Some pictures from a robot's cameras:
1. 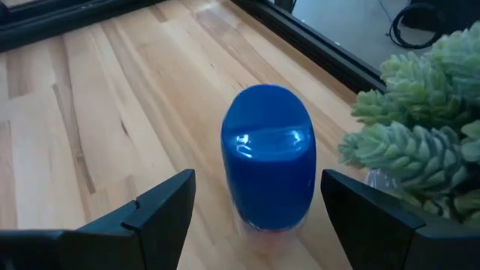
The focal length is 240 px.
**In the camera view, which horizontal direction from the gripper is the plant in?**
right

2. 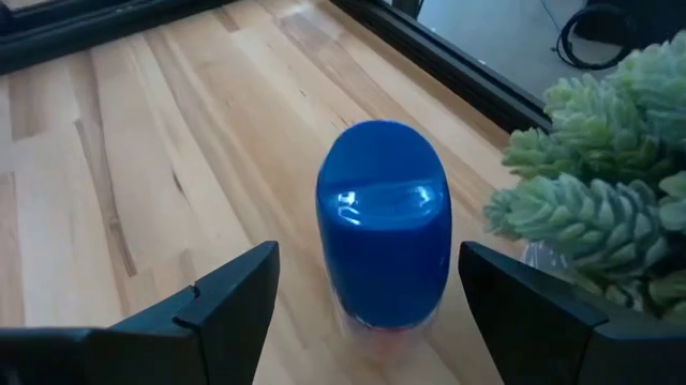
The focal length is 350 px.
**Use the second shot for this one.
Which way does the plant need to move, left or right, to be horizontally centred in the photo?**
left

